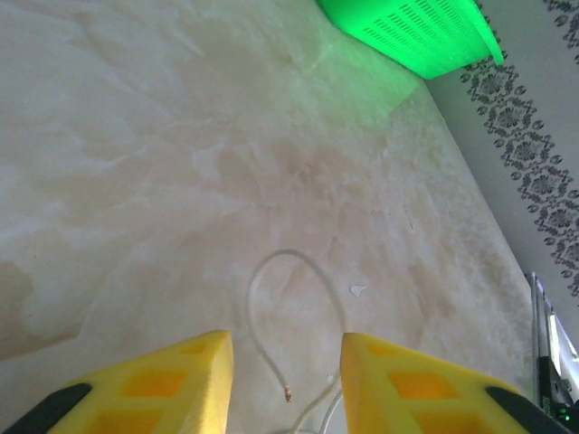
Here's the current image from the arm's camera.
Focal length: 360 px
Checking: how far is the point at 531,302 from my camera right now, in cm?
Along the camera's viewing axis, the point at 531,302 is 49.7 centimetres out.

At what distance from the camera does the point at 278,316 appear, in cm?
The camera sees the point at 278,316 at a depth of 14.2 centimetres.

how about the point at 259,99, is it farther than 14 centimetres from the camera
yep

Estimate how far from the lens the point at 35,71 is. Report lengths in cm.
The camera sees the point at 35,71 at a depth of 10.7 centimetres.

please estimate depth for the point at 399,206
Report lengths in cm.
The estimated depth of the point at 399,206 from the camera is 27.5 centimetres.

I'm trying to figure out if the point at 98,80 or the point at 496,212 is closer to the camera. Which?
Between the point at 98,80 and the point at 496,212, the one that comes first in depth is the point at 98,80.

